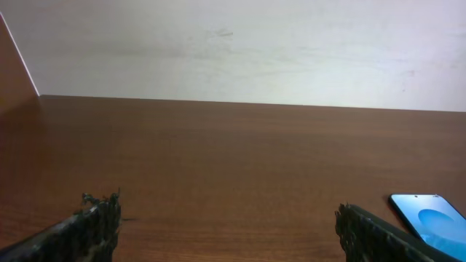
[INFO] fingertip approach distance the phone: 0.15 m
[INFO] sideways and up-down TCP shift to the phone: 0.25 m to the right, 0.16 m down
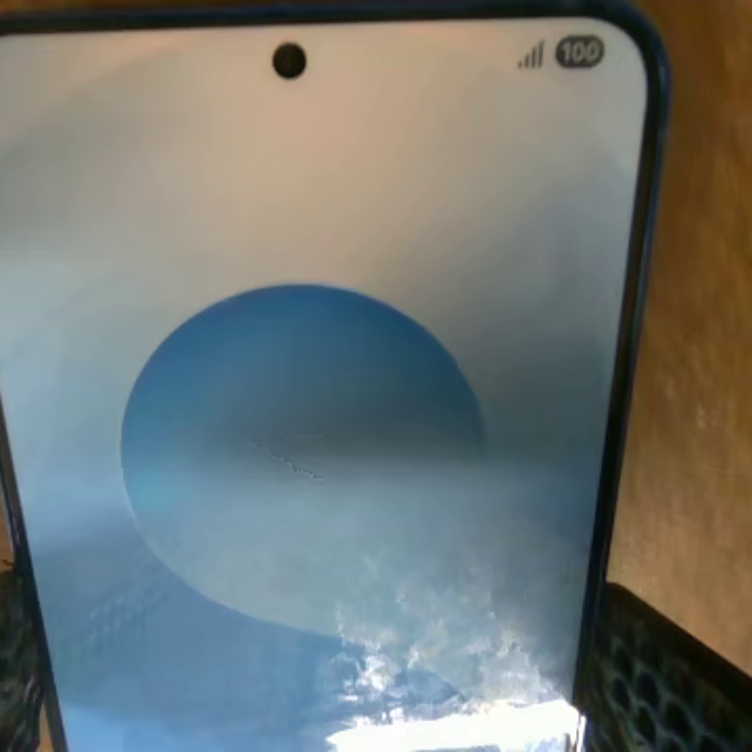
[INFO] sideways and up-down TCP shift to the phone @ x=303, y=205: 0.00 m to the left, 0.06 m up
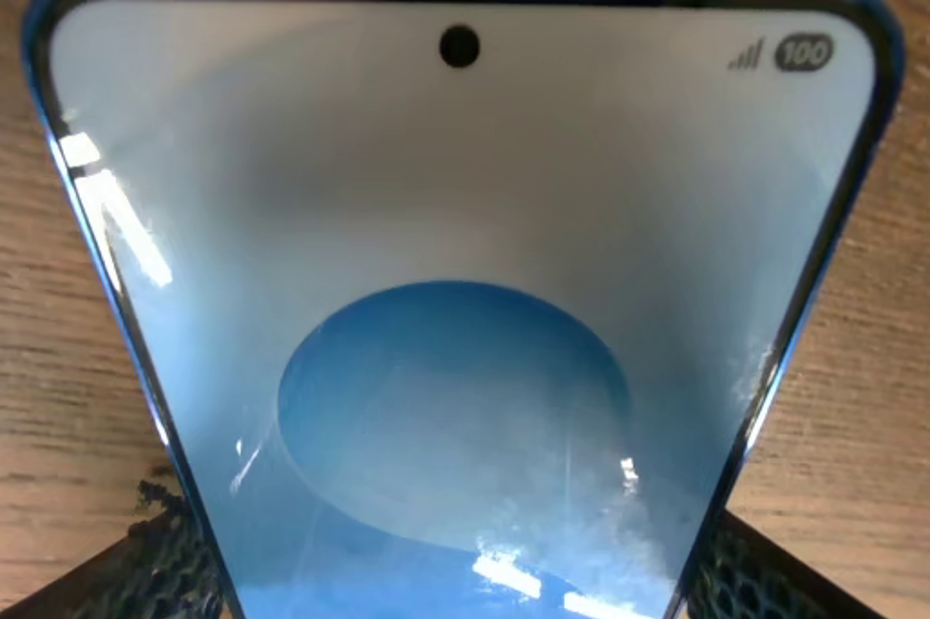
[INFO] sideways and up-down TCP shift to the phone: 0.00 m to the right, 0.05 m up
